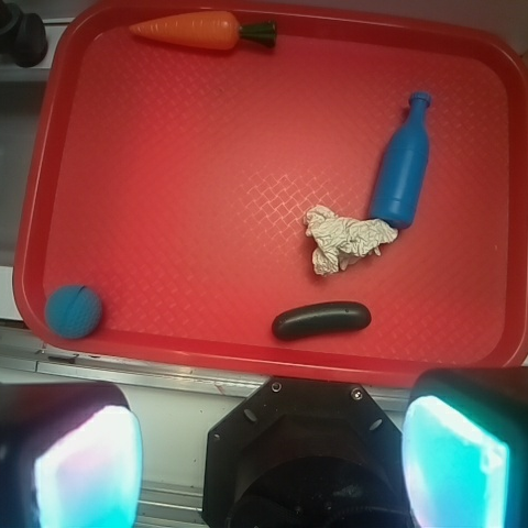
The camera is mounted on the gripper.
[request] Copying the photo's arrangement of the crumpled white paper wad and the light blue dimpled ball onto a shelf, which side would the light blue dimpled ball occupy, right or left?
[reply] Left
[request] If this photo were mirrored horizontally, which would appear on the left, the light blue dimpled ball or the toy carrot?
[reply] The toy carrot
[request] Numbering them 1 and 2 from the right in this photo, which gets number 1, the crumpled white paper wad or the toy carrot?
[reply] The crumpled white paper wad
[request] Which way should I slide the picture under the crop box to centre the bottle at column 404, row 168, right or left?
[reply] Left
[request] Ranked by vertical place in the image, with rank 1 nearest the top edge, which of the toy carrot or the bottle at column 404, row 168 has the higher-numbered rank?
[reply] The bottle
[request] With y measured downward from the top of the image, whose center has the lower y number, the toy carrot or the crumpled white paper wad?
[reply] The toy carrot
